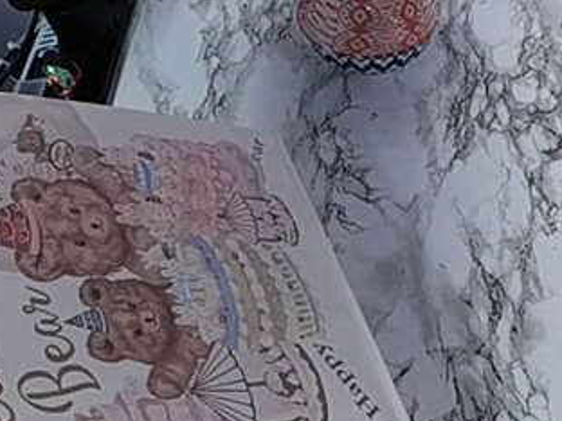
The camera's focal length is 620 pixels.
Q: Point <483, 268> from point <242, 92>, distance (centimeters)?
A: Straight line: 25.7 centimeters.
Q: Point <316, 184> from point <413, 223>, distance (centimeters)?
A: Straight line: 8.1 centimeters.
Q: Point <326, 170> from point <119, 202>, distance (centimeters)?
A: Straight line: 21.7 centimeters.
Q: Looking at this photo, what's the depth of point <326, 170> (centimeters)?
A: Its depth is about 47.6 centimeters.
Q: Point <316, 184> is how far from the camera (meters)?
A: Roughly 0.471 meters.
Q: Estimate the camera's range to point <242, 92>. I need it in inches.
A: Approximately 21.2 inches.
